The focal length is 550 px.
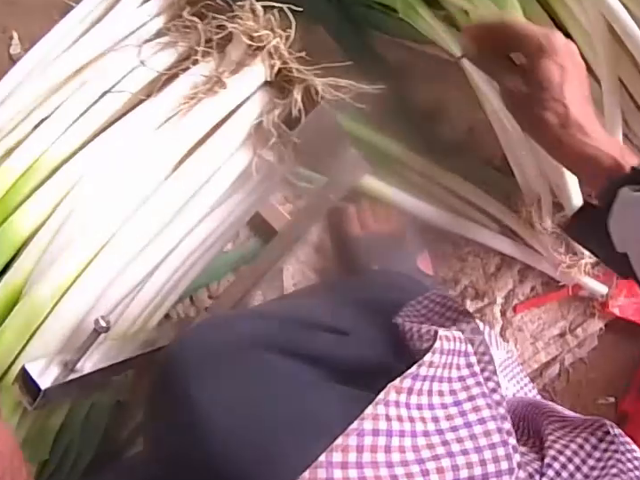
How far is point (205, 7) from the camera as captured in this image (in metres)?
0.432

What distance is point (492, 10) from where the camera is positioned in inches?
23.02

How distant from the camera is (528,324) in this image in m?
0.725

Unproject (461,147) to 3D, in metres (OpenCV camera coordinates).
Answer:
(0.191, -0.129, 0.727)

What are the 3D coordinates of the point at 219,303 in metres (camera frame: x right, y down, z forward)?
(-0.143, 0.087, 0.761)

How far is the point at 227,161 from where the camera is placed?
0.422m

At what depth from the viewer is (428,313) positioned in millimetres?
459

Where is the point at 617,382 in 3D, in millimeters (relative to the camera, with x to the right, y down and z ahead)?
(441, 214, 713)

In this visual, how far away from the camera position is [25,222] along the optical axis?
41.7 centimetres

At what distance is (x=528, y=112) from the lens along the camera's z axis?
36.2cm

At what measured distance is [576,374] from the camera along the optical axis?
2.354 ft

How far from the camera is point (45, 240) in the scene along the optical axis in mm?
408
